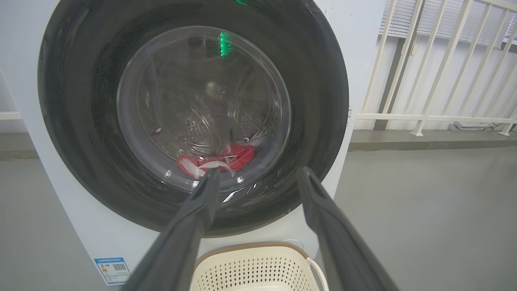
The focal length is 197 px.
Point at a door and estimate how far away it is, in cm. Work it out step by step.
Position in the image: (323, 100)
Edges: (44, 118), (347, 118)
Apparent span = 347 - 44 = 303 px
Real span ≈ 46.7 cm
Depth = focal length · real span / apparent span = 197 · 46.7 / 303 = 30.4 cm
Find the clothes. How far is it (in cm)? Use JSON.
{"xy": [226, 157], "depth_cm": 48.1}
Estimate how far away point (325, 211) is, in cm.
7.3
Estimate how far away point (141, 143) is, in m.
0.38
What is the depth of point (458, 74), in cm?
144.9
